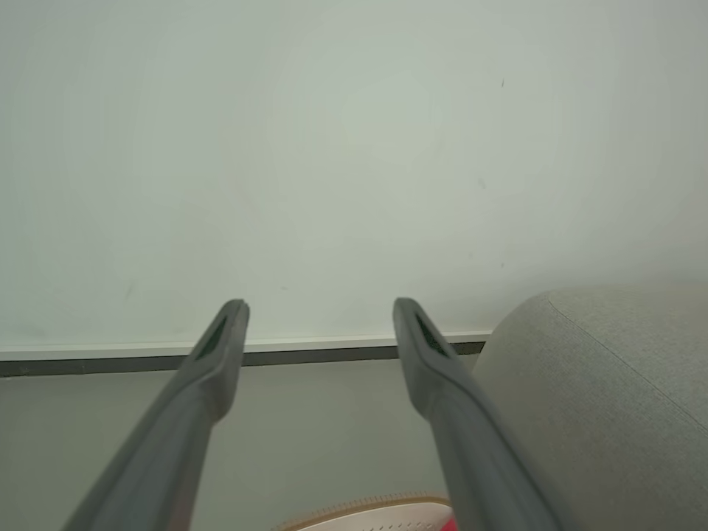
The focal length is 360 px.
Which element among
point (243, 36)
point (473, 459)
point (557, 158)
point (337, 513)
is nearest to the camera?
point (473, 459)

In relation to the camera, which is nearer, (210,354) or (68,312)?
(210,354)

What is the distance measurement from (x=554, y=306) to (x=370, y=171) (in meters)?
0.358

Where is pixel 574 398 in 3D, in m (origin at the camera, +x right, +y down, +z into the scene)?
(0.281, 0.171, 0.478)

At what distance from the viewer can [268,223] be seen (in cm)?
62.3

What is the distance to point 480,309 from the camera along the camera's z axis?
0.887 m

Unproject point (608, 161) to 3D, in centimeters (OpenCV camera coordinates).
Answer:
(51.6, -21.0, 78.3)

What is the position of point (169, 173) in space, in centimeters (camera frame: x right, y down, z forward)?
(-28.5, -14.4, 53.4)

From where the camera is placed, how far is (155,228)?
1.847 feet

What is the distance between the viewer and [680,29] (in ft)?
2.256

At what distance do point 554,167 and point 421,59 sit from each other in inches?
14.14

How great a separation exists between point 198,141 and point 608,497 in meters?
0.706

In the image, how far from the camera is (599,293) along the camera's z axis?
0.572 m

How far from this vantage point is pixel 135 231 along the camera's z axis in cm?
55.5

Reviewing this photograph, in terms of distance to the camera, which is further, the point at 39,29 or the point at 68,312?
the point at 68,312

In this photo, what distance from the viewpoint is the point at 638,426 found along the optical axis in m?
0.412

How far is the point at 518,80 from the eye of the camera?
0.643 m

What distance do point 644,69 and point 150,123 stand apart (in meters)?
0.867

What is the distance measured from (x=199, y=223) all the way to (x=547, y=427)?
1.981 feet

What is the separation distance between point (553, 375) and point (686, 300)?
0.773 feet

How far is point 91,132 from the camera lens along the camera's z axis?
18.69 inches

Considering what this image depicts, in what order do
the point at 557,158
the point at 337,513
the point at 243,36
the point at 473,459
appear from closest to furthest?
the point at 473,459, the point at 337,513, the point at 243,36, the point at 557,158
